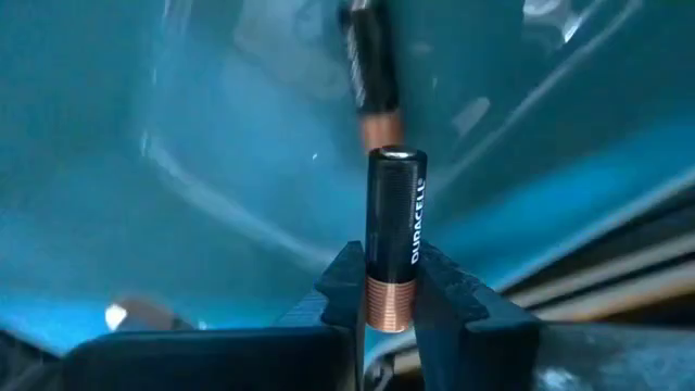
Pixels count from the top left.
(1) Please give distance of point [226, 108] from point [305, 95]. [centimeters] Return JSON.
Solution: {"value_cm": 3.4}
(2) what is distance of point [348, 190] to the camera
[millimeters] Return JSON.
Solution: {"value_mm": 147}
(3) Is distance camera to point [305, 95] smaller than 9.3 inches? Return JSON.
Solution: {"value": true}
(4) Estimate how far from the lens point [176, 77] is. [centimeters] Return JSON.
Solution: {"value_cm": 13.3}
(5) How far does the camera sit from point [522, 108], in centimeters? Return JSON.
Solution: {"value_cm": 11.0}
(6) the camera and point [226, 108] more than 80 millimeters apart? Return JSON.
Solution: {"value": true}
